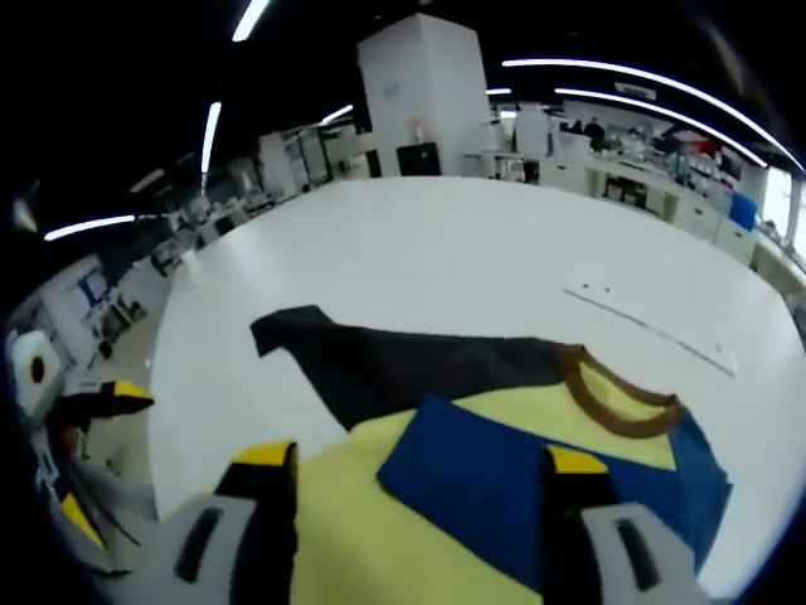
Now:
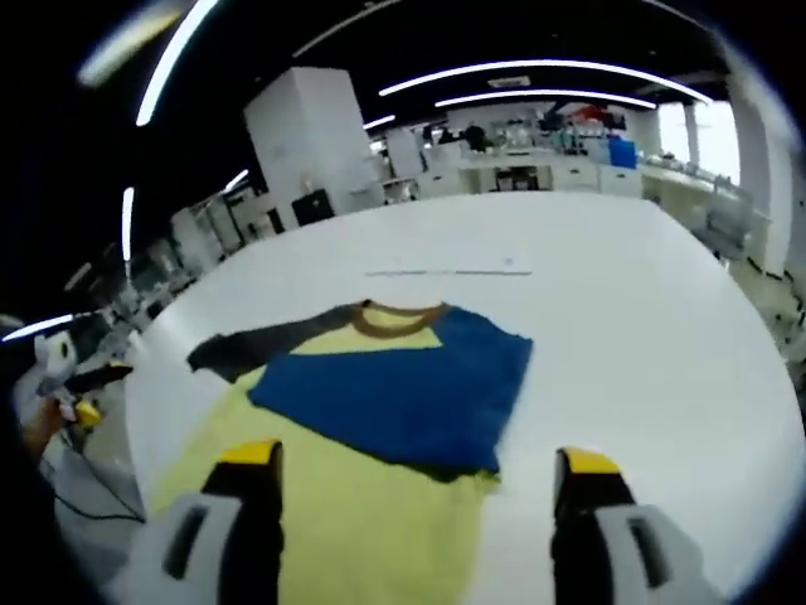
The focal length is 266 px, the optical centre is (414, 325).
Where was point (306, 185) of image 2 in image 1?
[416, 134]
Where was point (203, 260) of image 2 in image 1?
[285, 184]
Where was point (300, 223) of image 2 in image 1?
[402, 172]
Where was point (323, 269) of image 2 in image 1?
[479, 250]
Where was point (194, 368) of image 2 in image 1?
[261, 347]
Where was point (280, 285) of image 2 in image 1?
[410, 252]
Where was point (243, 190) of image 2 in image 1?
[342, 126]
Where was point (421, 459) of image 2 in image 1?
out of view
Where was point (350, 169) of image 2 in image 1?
[467, 130]
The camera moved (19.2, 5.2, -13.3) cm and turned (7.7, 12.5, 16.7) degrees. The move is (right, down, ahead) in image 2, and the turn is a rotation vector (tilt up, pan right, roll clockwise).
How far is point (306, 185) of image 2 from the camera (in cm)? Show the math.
In image 1: (416, 134)
Lens distortion: too large to triangulate
Estimated depth: about 235.1 cm
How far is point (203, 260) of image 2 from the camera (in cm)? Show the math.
In image 1: (285, 184)
Lens distortion: too large to triangulate
Estimated depth: about 380.9 cm
